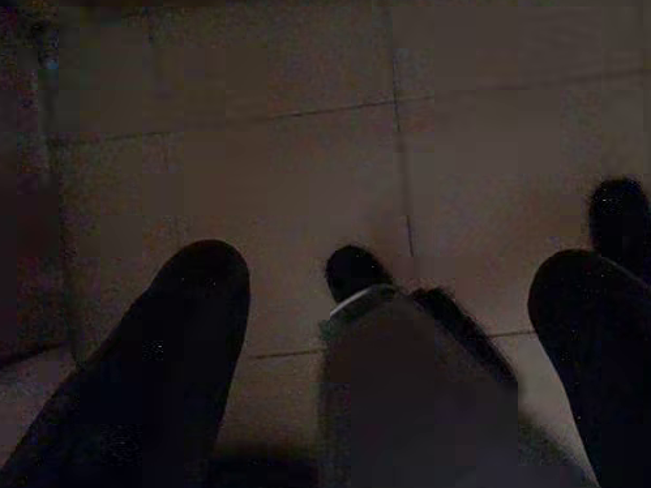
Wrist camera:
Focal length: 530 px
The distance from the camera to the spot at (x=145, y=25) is 0.622 metres.
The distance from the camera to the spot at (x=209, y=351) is 0.083 metres.
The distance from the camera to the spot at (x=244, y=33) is 0.608 metres.
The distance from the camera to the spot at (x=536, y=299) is 0.101 metres.
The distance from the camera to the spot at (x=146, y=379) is 0.066 metres.
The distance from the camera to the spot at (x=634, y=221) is 0.551 metres.
